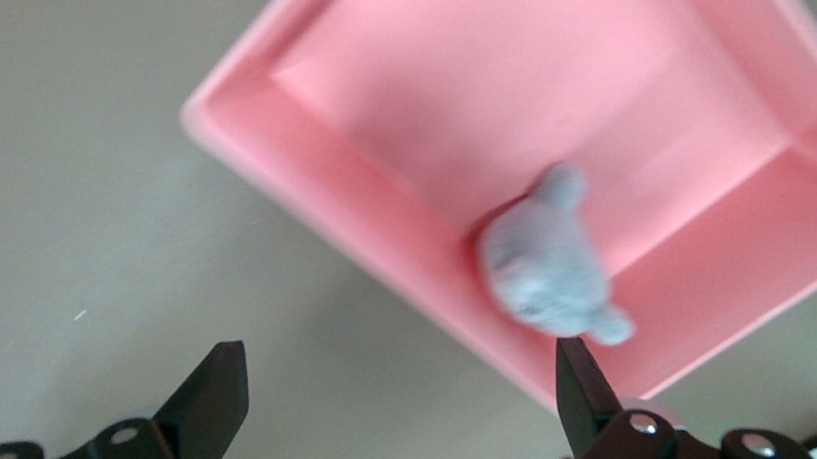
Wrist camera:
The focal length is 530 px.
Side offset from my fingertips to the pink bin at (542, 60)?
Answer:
right 8.2 cm
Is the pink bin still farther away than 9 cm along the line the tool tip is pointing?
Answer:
yes
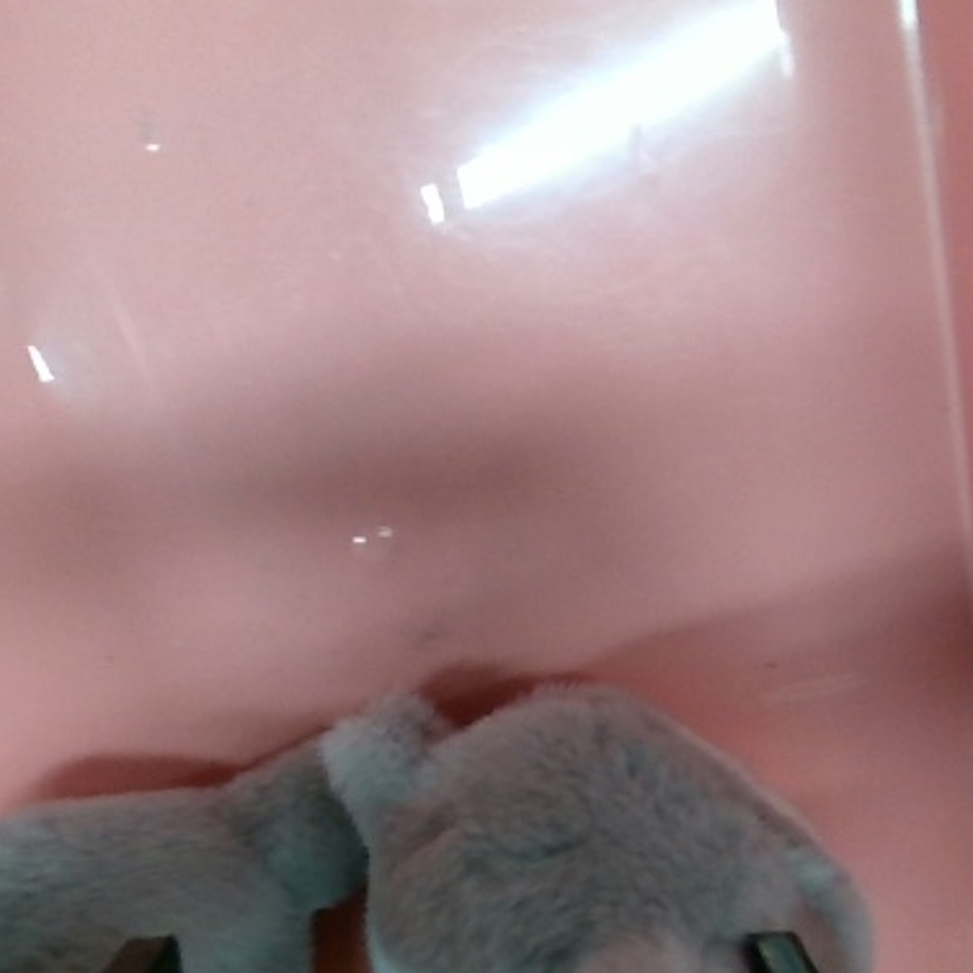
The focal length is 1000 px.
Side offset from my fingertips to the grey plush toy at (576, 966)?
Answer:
right 1.7 cm
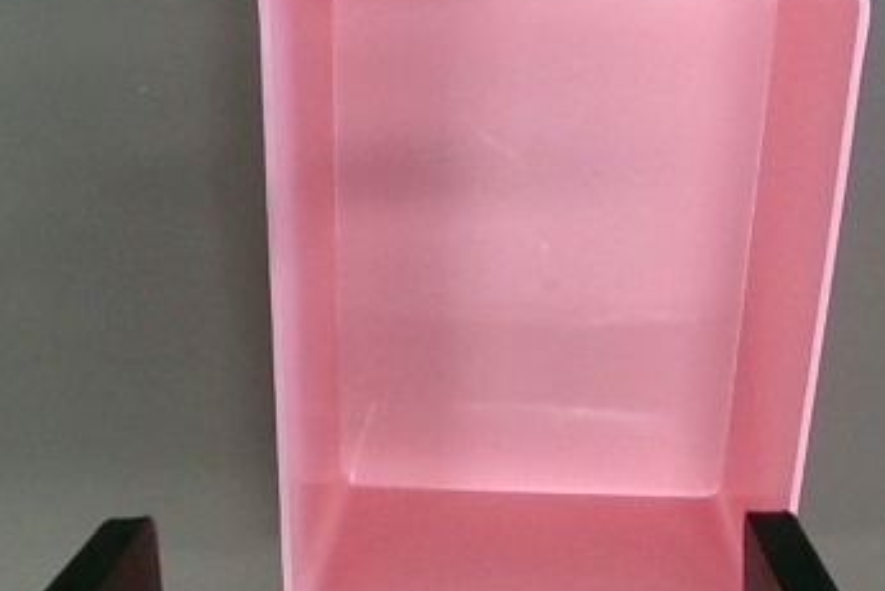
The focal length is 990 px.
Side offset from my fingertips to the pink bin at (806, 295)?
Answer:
right 14.4 cm
